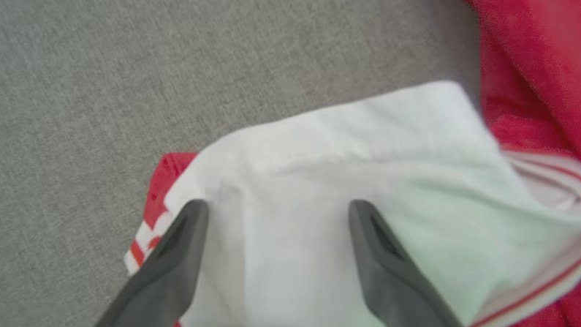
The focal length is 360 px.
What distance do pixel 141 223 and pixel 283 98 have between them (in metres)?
0.07

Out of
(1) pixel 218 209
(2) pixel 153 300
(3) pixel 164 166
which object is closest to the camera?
(2) pixel 153 300

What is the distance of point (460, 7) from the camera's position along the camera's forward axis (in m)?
0.15

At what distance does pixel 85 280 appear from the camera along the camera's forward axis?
13.7 cm

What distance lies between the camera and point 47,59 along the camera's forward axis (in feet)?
0.46

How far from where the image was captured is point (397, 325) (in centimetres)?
7.1

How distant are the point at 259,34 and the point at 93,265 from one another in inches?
4.50

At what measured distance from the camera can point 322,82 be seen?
0.479 feet

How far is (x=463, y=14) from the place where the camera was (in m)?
0.15

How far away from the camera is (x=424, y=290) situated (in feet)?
0.24

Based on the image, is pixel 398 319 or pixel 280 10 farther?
pixel 280 10

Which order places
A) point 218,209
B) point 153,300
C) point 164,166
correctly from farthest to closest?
point 164,166 → point 218,209 → point 153,300

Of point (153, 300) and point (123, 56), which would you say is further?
point (123, 56)

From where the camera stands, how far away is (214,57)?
14.3 cm

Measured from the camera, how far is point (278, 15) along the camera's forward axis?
0.481 feet

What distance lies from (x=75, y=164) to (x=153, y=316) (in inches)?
3.79

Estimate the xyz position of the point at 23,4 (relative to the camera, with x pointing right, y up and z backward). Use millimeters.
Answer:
(-109, 65, -141)

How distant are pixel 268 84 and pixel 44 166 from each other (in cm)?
9.6

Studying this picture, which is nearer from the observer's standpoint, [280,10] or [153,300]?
[153,300]

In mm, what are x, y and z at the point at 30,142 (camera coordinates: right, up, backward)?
(-106, 9, -139)

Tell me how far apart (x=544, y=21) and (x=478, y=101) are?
45 millimetres

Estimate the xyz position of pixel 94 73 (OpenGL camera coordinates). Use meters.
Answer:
(-0.078, 0.036, -0.140)

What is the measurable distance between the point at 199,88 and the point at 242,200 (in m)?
0.06
